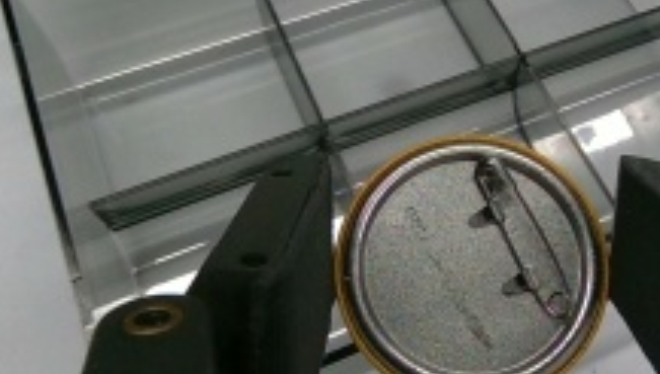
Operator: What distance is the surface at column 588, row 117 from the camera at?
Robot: ~19.4 cm
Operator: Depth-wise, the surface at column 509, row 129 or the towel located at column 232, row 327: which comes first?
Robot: towel not found
